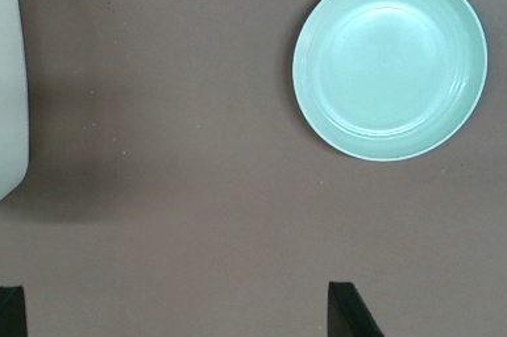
To push the pale green plate near column 390, row 50 out of the shot without it ever being centred, should the camera turn right or left?
left

If this photo were rotated a quarter turn clockwise, which part would the pale green plate near column 390, row 50 end up in, top or bottom?
bottom

